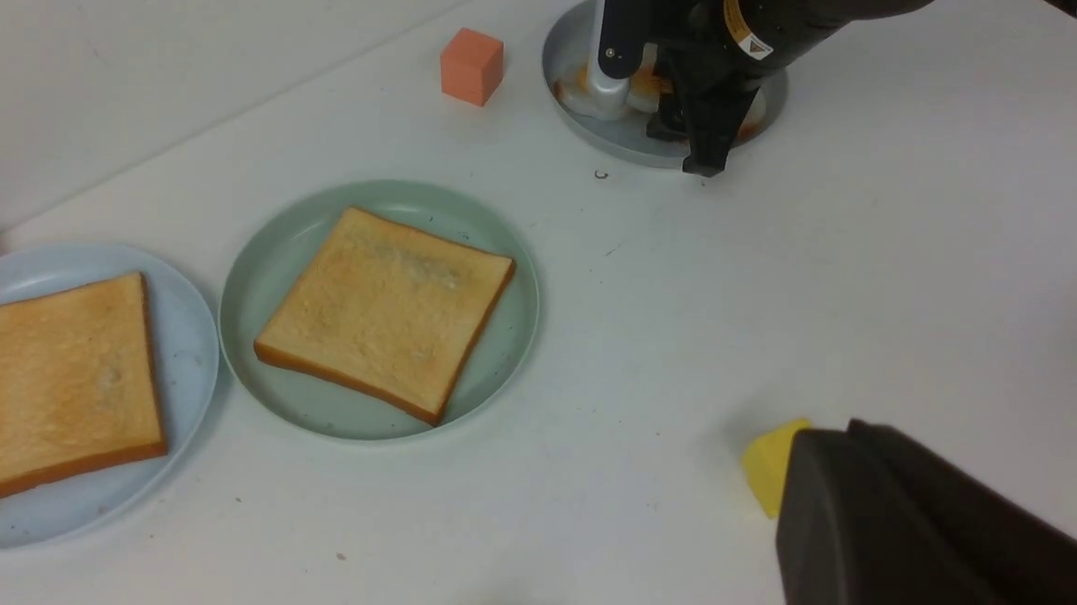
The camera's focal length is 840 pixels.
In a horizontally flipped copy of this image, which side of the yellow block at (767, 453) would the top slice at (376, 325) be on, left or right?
right
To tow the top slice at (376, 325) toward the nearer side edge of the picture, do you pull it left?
yes
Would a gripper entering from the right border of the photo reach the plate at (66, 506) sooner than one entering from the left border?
no
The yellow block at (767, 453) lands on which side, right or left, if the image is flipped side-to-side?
left
